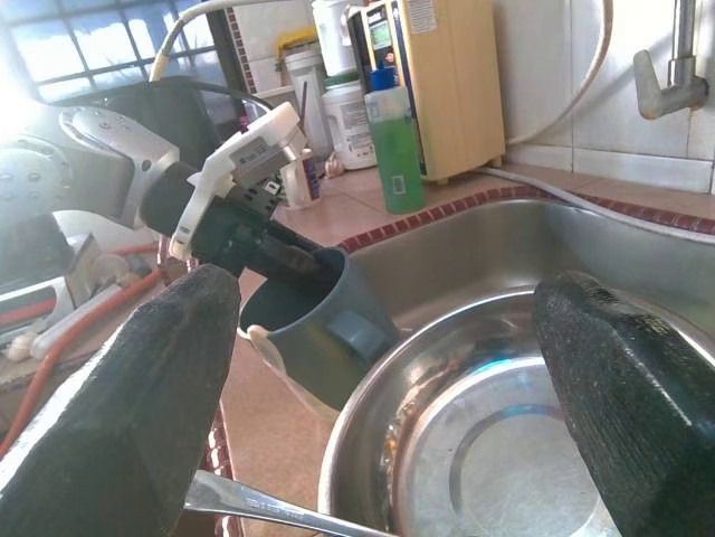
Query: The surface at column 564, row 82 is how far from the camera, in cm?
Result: 62.4
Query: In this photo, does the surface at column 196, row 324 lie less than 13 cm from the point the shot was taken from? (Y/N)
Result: Y.
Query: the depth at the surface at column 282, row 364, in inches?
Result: 10.0
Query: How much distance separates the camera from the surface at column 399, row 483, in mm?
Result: 183
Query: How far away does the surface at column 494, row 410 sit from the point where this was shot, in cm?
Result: 19.5
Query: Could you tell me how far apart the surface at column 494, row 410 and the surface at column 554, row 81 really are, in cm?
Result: 59.1
